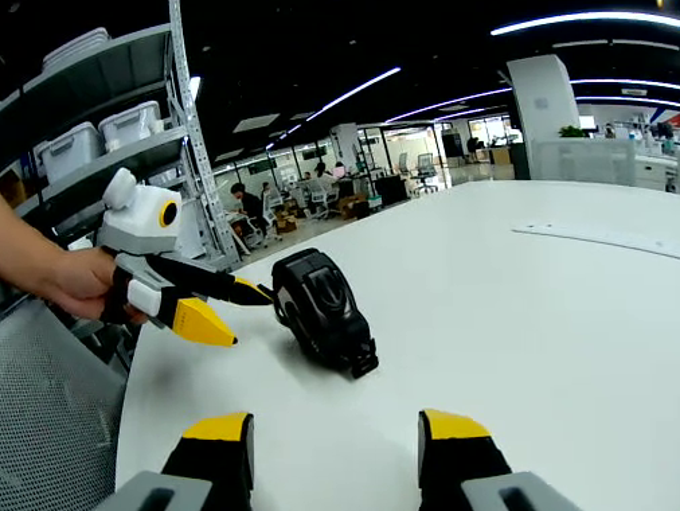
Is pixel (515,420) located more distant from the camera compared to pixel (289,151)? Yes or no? no
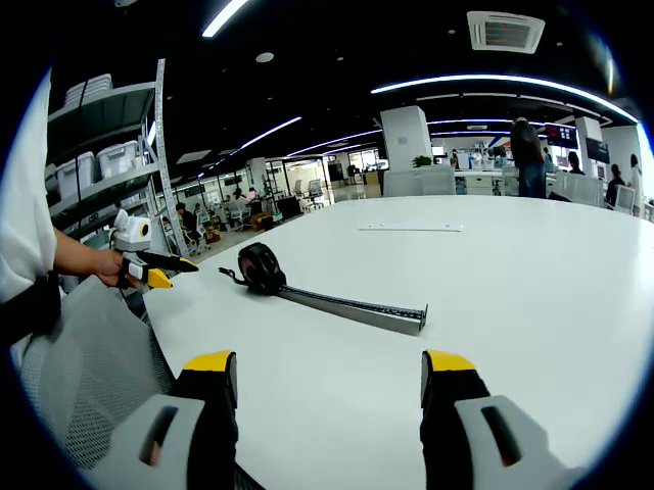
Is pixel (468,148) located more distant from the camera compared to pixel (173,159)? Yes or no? yes
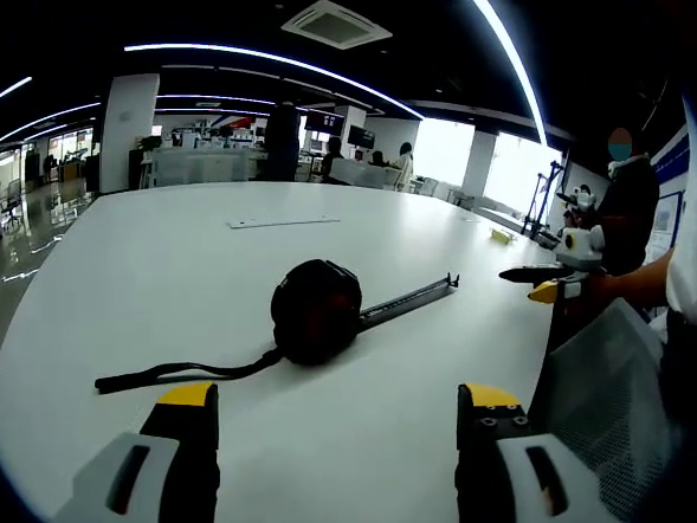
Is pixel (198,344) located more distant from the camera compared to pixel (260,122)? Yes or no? no
